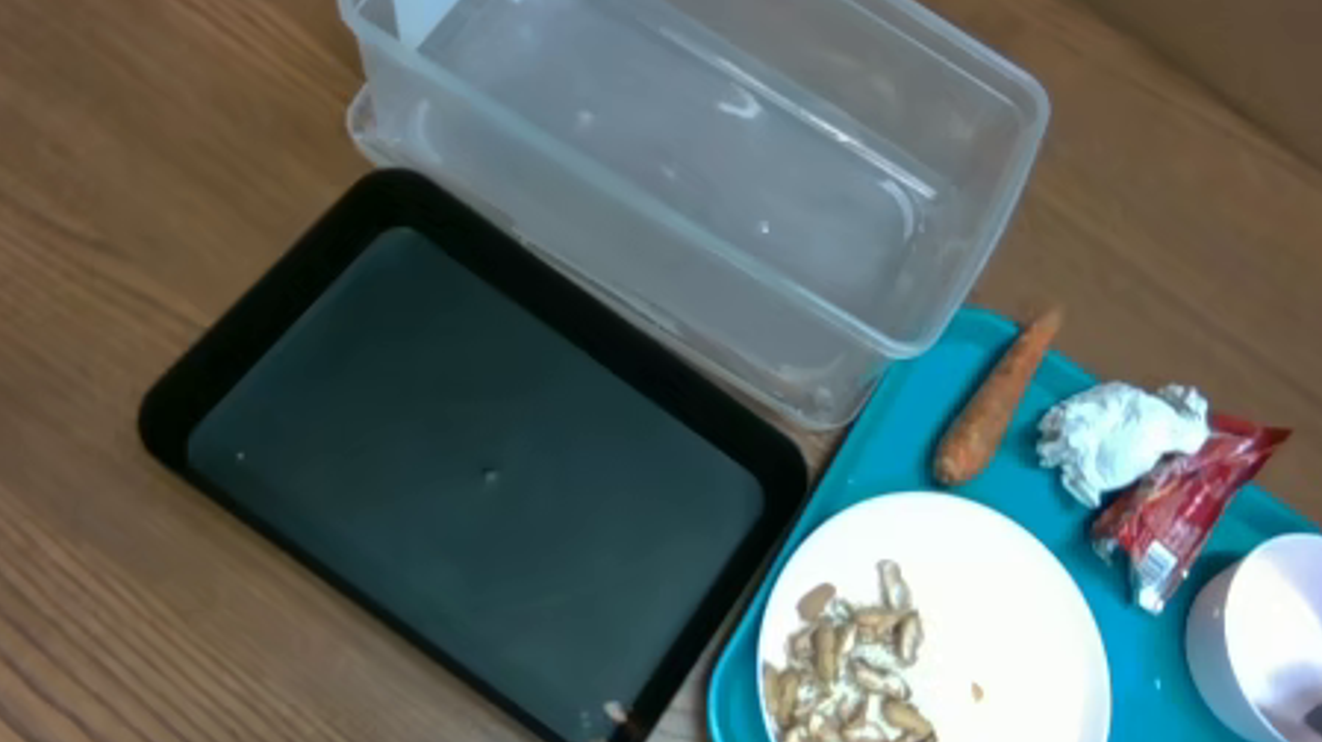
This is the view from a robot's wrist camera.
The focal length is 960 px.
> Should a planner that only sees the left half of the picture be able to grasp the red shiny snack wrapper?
No.
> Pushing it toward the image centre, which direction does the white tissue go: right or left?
Left.
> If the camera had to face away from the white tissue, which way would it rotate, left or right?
Left.
